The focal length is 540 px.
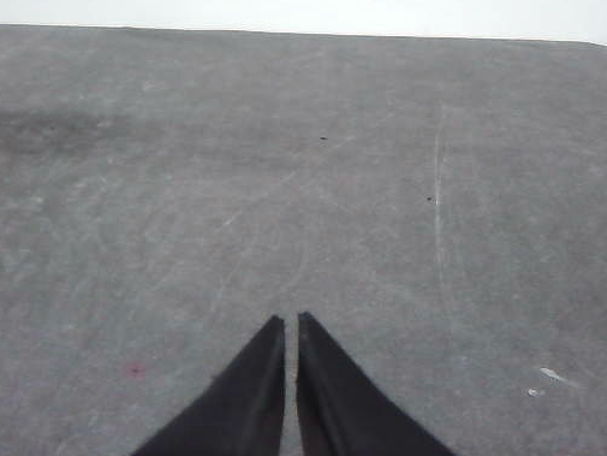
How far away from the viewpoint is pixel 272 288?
301mm

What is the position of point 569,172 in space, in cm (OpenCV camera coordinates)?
(20.1, -4.2, 41.7)

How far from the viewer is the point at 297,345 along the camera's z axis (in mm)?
109

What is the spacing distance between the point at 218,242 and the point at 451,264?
0.458 feet

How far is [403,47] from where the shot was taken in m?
0.647

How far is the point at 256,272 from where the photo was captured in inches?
12.21

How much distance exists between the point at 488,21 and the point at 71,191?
54.7cm

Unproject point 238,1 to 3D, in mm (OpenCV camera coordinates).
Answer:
(-80, -279, 660)

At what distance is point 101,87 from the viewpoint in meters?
0.516

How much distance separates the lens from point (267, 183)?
1.275 feet

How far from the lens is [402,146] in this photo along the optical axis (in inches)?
17.42

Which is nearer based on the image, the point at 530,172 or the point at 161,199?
the point at 161,199

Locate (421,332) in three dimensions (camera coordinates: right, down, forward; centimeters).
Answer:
(5.9, 5.3, 27.9)

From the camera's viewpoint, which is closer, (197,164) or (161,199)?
(161,199)

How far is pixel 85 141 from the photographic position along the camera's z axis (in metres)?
0.427

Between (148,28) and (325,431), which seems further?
(148,28)

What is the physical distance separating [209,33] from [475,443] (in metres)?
0.576

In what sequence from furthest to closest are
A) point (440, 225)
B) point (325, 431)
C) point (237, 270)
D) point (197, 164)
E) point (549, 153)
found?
1. point (549, 153)
2. point (197, 164)
3. point (440, 225)
4. point (237, 270)
5. point (325, 431)

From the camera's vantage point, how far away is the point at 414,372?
10.19 inches

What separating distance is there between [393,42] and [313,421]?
63.2 centimetres

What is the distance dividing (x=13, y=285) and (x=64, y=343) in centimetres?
5.7

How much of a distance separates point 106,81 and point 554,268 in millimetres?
432

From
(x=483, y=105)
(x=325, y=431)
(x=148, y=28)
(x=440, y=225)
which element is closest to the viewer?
(x=325, y=431)
